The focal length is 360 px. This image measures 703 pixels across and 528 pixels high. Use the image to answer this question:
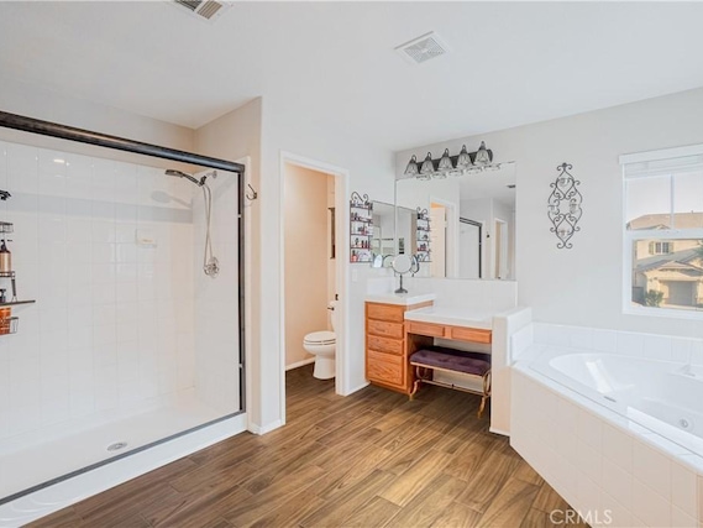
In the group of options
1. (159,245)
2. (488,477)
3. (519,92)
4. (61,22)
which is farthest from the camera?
(159,245)

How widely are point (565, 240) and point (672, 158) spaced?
0.86 metres

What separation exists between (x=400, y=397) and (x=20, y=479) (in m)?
2.70

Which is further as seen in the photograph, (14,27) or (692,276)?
(692,276)

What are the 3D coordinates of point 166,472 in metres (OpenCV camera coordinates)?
(-1.13, 1.28, 2.18)

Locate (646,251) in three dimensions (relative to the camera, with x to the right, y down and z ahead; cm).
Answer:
(222, -9, 269)

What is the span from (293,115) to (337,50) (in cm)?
90

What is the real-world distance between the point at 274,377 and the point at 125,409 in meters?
1.27

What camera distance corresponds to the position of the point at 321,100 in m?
2.67

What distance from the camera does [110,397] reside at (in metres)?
2.79

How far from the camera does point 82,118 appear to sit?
8.45ft

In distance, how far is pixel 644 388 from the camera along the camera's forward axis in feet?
7.92

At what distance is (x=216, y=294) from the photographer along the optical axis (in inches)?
117

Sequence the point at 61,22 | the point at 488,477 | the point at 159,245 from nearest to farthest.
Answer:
the point at 61,22, the point at 488,477, the point at 159,245

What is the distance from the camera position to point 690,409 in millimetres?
2186

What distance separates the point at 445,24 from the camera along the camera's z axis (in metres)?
1.79

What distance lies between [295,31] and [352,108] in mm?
998

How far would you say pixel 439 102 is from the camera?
269cm

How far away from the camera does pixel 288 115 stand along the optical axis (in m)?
2.78

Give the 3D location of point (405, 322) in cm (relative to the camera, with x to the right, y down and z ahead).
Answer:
(50, 53, 327)

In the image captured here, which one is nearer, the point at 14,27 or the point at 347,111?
the point at 14,27

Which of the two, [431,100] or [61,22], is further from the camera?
[431,100]

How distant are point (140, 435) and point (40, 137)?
86.7 inches
